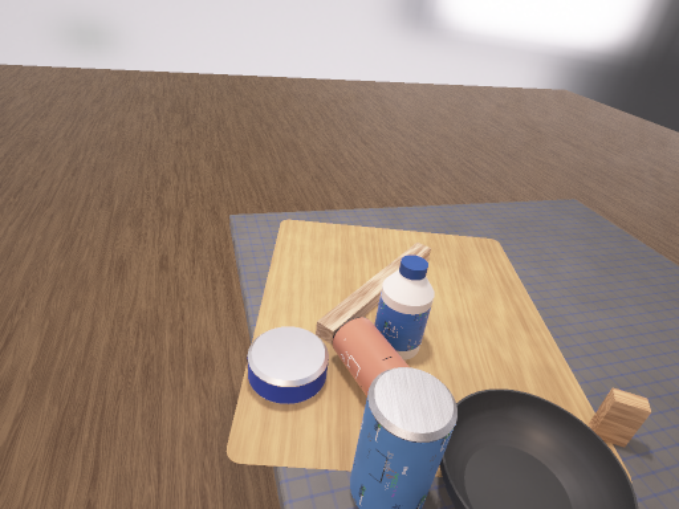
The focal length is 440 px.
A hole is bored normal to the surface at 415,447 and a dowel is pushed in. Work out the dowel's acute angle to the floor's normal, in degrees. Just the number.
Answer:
88
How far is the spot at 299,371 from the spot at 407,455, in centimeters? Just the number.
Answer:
16.5
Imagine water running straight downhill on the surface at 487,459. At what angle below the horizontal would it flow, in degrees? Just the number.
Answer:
0
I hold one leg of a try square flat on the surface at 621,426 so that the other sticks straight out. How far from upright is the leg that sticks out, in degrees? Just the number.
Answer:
90
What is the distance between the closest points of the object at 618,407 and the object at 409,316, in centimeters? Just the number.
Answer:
19.2
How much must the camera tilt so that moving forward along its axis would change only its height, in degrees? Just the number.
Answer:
57
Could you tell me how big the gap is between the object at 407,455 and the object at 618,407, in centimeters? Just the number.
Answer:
19.7
